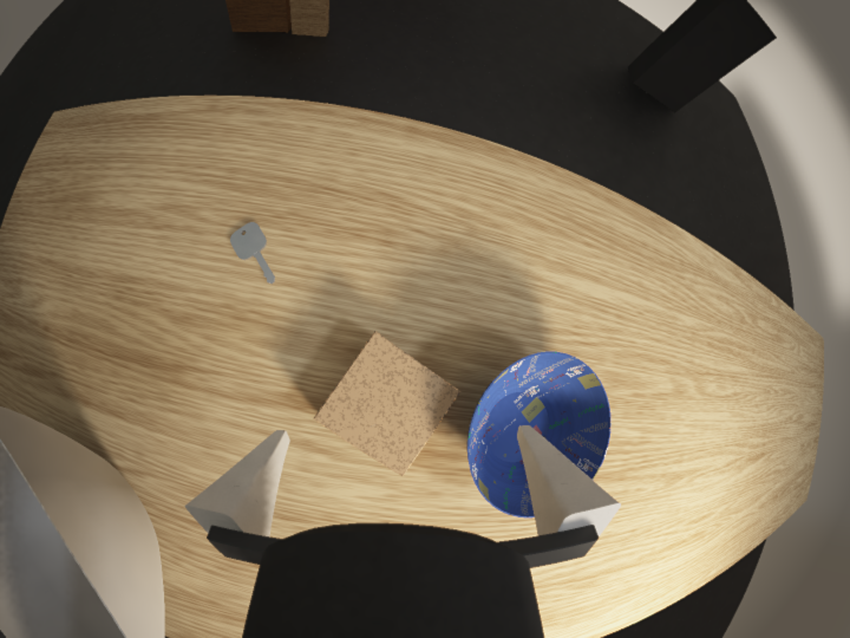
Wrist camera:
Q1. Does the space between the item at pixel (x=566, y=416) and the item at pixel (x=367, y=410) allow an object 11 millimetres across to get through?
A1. yes

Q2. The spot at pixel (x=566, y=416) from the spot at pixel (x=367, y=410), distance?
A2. around 164 millimetres

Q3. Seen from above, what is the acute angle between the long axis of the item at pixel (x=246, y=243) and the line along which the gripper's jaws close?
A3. around 56 degrees

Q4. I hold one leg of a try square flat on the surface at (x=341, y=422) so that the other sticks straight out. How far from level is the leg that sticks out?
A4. around 90 degrees

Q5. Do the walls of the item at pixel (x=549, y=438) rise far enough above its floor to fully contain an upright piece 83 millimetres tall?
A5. no

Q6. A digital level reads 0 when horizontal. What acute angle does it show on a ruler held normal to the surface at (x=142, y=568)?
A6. around 20 degrees

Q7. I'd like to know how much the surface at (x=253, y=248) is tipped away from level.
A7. around 2 degrees

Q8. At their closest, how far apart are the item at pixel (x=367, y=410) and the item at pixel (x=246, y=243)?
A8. around 83 millimetres

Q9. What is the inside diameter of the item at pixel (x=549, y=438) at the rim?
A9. around 120 millimetres

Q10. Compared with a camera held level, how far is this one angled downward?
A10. around 75 degrees

